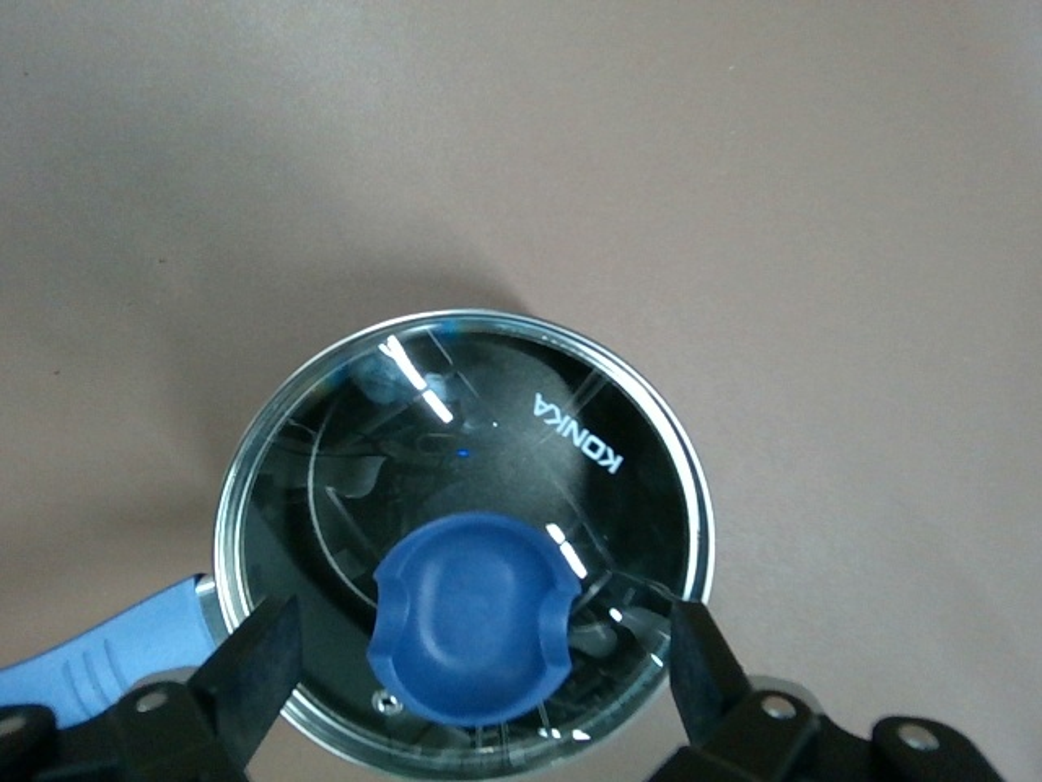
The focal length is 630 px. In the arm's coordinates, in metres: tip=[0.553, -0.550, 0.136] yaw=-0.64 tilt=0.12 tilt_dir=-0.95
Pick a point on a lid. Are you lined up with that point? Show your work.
Lid: at (435, 416)
Spot straight below the gripper: (485, 623)
Offset right in the picture ≈ -0.014 m
Offset up in the picture ≈ 0.046 m
Picture right, in the arm's axes = (cos(yaw), sin(yaw)) = (cos(-0.64), sin(-0.64)) = (0.802, -0.597)
Picture up, in the arm's axes = (-sin(yaw), cos(yaw)) = (0.597, 0.802)
Move = offset right × picture right + offset up × picture up = -0.014 × (0.802, -0.597) + 0.046 × (0.597, 0.802) = (0.016, 0.045) m
Goal = tip + move = (0.553, -0.550) + (0.016, 0.045) = (0.569, -0.505) m
Length of the move = √(0.016² + 0.045²) = 0.048 m
Lined up (within 0.02 m)? 0.048 ≥ 0.02, so no
